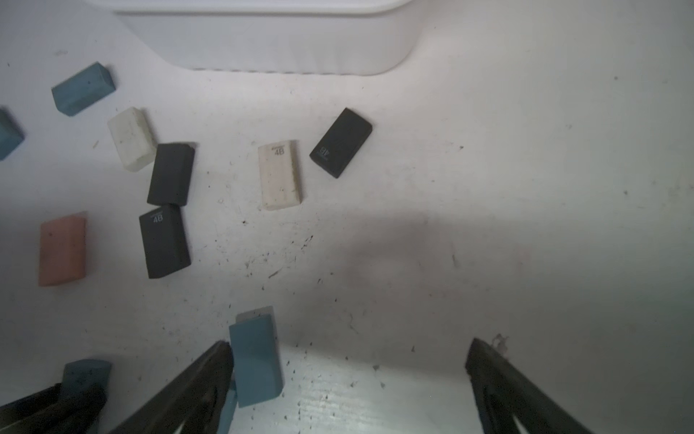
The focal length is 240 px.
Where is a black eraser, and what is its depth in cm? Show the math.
Pixel: (345, 136)
Endpoints: (322, 167), (360, 117)
Span in the image = sqrt((360 - 322)^2 + (167 - 117)^2) = 63 px
Physical span: about 4.5 cm
Distance = focal length * physical span / span in the image = 240 * 4.5 / 63 = 17.1 cm
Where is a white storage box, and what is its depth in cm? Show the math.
Pixel: (319, 37)
Endpoints: (139, 37), (417, 37)
Span in the image = 417 - 139 = 278 px
Physical span: about 19.6 cm
Distance = focal length * physical span / span in the image = 240 * 19.6 / 278 = 16.9 cm
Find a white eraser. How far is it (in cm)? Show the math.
Pixel: (278, 169)
Endpoints: (272, 143), (283, 208)
Span in the image = sqrt((283 - 272)^2 + (208 - 143)^2) = 66 px
Physical span: about 4.6 cm
Distance = focal length * physical span / span in the image = 240 * 4.6 / 66 = 16.7 cm
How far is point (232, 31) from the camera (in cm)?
15.6
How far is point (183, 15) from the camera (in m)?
0.15
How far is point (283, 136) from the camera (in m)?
0.19
